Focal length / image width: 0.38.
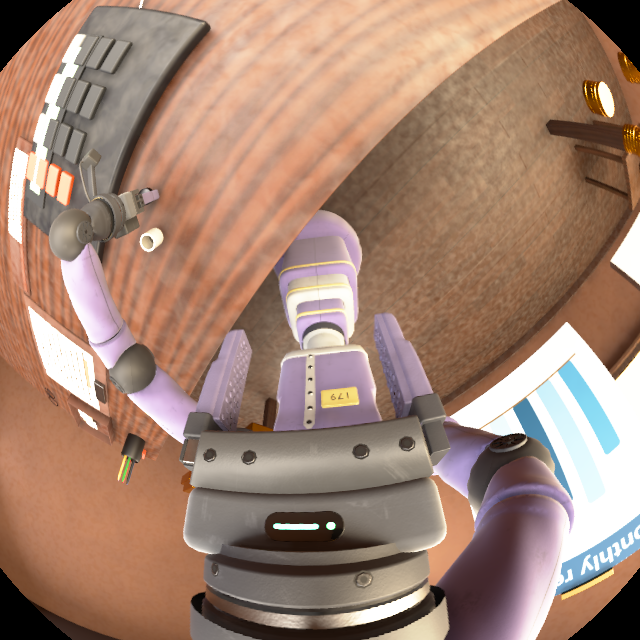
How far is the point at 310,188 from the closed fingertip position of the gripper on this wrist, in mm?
304

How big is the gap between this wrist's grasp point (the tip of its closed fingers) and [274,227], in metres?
0.308

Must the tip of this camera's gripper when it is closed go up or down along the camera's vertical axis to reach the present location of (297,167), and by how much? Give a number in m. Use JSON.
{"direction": "up", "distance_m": 0.242}

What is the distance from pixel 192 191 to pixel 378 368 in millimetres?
1758

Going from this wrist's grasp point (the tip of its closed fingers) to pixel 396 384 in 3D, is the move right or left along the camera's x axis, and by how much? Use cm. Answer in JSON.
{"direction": "right", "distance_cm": 3.6}

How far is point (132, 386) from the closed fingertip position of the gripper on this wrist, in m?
0.319

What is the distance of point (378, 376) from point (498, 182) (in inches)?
64.95

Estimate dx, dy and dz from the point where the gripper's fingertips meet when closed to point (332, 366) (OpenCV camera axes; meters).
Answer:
(0.031, 0.087, 0.356)

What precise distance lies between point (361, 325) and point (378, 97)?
138.1 cm

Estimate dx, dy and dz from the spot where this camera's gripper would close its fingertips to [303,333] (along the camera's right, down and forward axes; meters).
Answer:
(-0.040, 0.030, 0.533)

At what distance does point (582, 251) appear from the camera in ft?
3.898

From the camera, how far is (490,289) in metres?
1.427

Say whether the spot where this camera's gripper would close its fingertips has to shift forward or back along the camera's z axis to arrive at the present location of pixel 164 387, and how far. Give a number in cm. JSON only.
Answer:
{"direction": "forward", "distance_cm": 17.9}

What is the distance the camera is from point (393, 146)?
36.04 inches

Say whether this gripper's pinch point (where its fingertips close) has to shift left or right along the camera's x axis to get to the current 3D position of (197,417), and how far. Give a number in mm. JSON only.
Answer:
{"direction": "left", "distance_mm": 41}

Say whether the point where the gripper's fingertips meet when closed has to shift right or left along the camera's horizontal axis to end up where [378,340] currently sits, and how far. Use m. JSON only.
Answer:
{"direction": "right", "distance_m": 0.035}

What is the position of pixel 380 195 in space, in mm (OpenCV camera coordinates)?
(299, -615, 1072)

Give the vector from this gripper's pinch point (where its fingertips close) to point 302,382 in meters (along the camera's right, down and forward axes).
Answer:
(-0.028, 0.112, 0.326)

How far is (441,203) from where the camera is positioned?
1.086 m

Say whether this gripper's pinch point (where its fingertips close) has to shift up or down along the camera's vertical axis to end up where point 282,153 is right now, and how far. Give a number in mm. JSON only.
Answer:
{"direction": "up", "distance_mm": 260}
